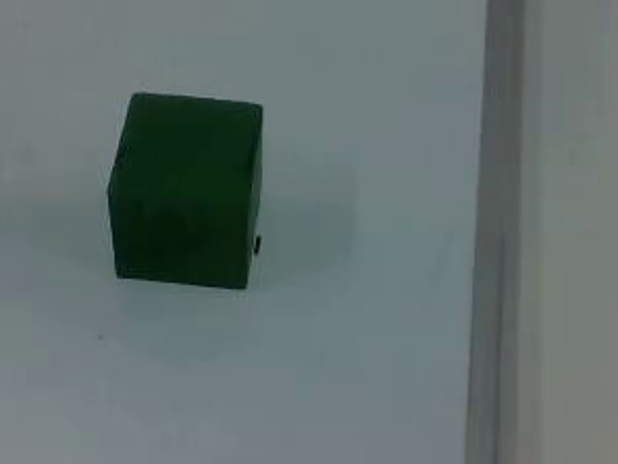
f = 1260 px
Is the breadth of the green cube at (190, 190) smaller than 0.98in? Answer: No.
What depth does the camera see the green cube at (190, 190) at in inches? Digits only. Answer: 17
